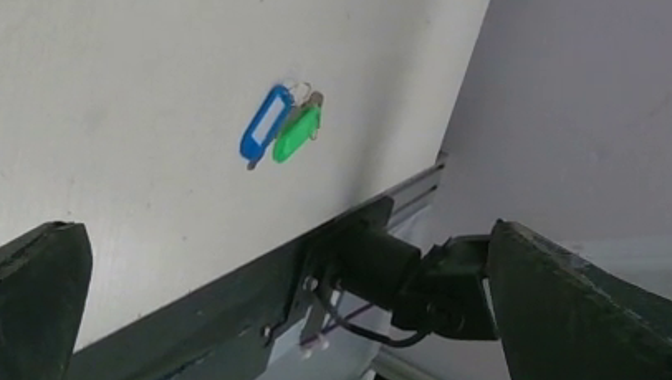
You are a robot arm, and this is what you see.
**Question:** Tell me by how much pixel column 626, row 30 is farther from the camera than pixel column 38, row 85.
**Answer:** 0.572 meters

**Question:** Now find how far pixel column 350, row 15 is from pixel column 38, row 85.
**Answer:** 0.278 meters

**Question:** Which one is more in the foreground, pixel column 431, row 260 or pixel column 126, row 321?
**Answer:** Pixel column 126, row 321

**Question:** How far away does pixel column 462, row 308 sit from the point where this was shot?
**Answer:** 0.590 meters

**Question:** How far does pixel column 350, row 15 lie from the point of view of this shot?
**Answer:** 0.489 meters

